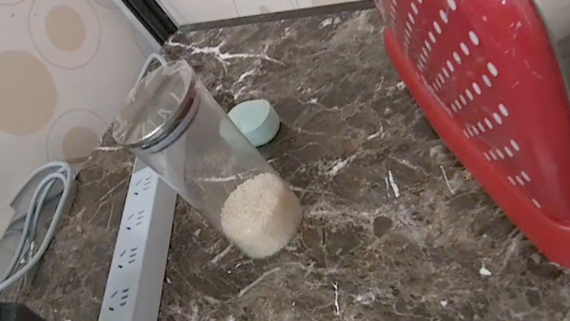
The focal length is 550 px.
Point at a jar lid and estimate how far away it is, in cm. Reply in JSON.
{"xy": [157, 106], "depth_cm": 36.1}
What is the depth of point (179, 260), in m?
0.519
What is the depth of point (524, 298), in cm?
32.1
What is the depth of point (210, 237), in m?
0.512
